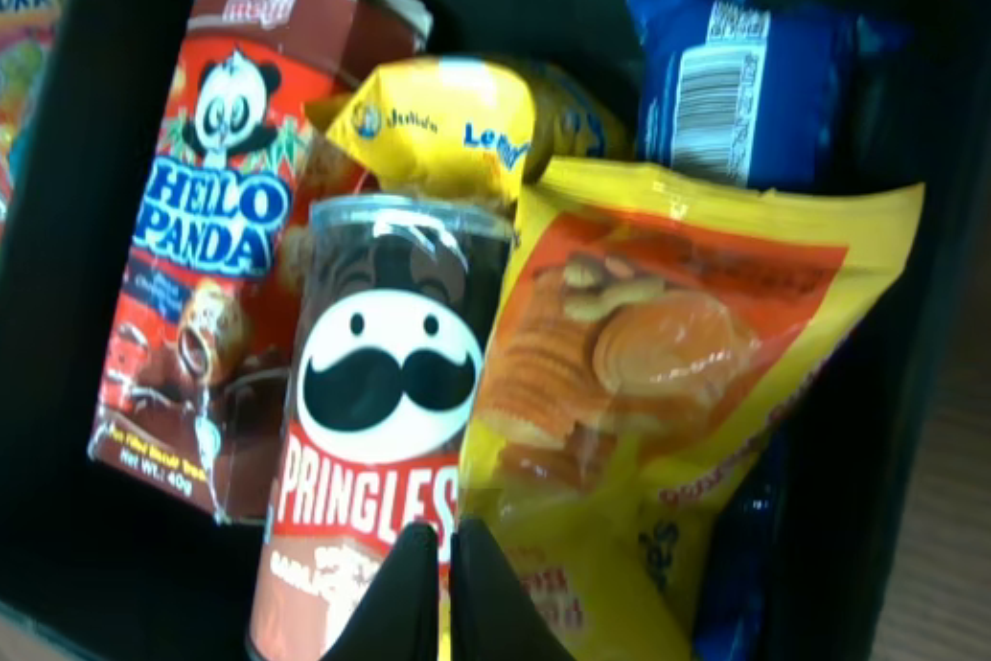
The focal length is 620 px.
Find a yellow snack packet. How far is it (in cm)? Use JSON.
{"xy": [692, 286], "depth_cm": 10.0}
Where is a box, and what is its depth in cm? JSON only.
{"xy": [100, 562], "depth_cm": 16.6}
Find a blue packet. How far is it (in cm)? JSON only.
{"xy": [752, 68], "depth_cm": 12.6}
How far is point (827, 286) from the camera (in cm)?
9.5
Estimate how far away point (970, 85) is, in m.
0.091
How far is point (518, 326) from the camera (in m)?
0.107
